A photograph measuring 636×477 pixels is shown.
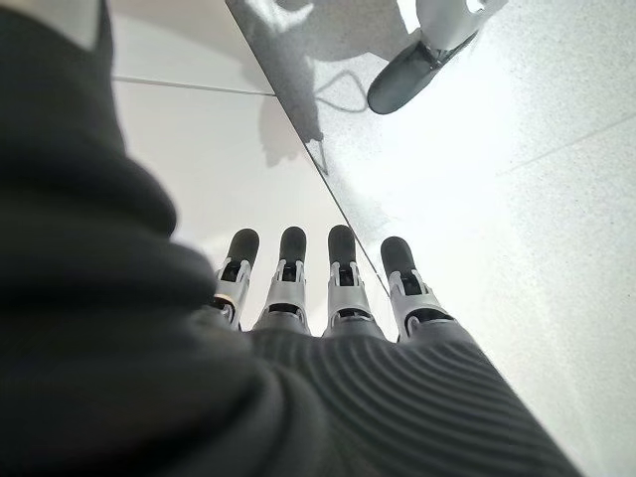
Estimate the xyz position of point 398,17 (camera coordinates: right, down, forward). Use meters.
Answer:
(0.153, -0.324, 0.425)

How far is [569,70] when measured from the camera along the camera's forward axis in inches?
15.64

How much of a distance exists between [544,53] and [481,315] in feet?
1.38

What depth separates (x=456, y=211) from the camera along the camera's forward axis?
0.49 m

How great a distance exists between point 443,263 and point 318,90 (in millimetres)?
368

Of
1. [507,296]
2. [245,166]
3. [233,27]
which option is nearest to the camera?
[245,166]

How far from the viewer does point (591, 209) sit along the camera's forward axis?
1.462 feet

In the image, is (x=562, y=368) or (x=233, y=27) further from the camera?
(x=562, y=368)

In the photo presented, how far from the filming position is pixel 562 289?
1.618 ft

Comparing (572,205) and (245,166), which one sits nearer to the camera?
(245,166)

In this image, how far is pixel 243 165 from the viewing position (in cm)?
27.2

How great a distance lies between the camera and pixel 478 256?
51.0cm

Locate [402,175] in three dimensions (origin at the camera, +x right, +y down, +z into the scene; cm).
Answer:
(18.4, -11.1, 49.6)

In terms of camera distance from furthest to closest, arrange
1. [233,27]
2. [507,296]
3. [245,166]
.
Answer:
[507,296] > [233,27] > [245,166]

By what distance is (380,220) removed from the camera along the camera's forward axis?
1.736 feet

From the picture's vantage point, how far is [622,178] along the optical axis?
42.1 centimetres

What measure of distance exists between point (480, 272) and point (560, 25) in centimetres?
37.2

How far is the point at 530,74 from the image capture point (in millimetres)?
411

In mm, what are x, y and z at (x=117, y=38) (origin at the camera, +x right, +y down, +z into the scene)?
(-116, -135, 194)

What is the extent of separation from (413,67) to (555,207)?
0.31m

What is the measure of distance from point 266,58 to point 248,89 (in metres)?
0.18

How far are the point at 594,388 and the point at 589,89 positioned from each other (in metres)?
0.52

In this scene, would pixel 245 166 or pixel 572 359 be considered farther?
pixel 572 359
